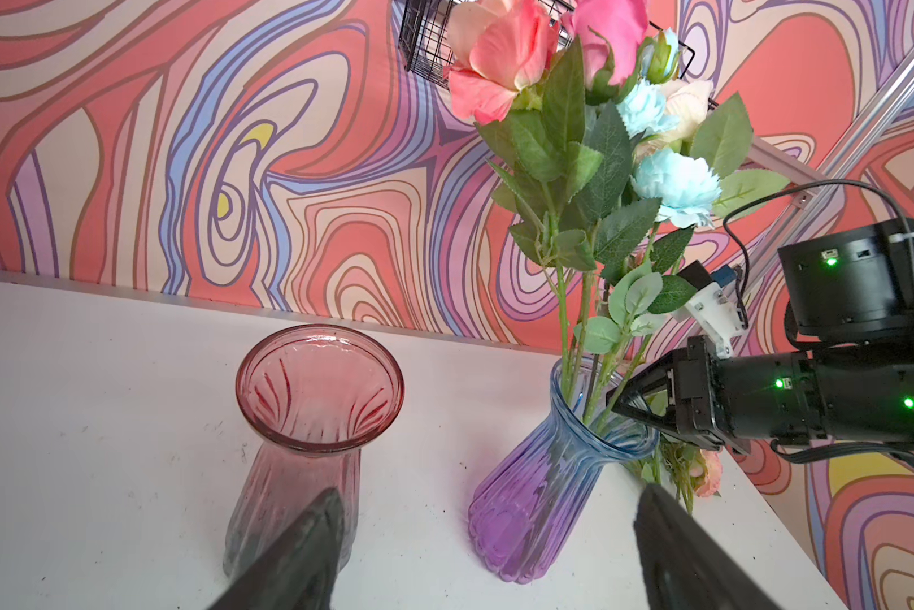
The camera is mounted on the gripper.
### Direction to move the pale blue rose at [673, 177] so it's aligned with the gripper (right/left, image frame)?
left

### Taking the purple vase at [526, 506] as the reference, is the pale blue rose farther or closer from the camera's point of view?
closer

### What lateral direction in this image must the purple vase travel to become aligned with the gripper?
left

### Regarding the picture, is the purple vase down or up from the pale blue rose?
down

